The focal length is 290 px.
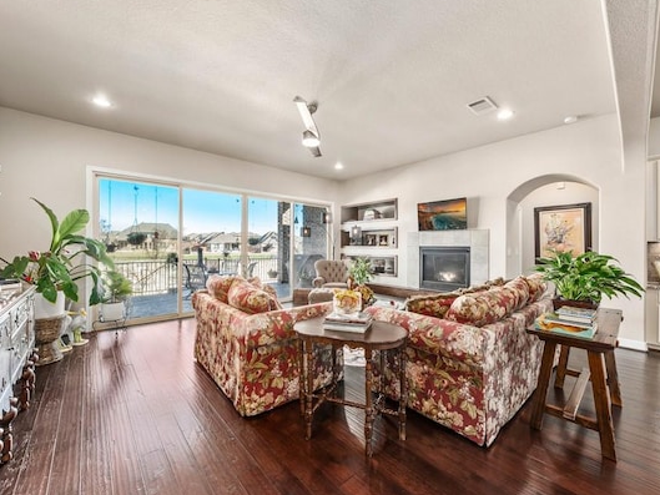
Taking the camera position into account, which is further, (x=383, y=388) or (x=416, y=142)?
(x=416, y=142)

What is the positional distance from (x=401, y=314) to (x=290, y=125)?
10.1 ft

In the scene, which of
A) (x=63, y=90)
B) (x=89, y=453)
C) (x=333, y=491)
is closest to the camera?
(x=333, y=491)

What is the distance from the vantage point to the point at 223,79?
2.94m

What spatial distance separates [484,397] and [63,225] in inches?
180

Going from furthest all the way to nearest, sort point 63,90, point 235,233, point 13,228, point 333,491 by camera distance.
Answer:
point 235,233, point 13,228, point 63,90, point 333,491

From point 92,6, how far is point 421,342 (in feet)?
10.8

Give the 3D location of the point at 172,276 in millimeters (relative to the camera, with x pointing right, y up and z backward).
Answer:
(-2716, -496, -5150)

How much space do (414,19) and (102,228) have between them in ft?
16.1

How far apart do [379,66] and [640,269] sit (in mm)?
3961

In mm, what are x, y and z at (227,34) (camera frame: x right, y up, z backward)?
(-796, 1671, -2308)

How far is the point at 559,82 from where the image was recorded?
2940 mm

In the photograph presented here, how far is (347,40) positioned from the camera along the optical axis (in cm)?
236

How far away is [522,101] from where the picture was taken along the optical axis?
333cm

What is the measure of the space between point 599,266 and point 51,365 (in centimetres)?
498

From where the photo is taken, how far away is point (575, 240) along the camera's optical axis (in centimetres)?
586

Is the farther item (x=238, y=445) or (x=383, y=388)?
(x=383, y=388)

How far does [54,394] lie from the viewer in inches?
99.0

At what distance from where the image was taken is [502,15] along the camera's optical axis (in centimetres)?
209

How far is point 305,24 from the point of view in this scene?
2193mm

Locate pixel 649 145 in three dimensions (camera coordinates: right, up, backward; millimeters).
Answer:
(4064, 1301, -3613)

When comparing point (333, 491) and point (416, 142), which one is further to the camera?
point (416, 142)

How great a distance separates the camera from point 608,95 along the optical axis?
3.16 metres
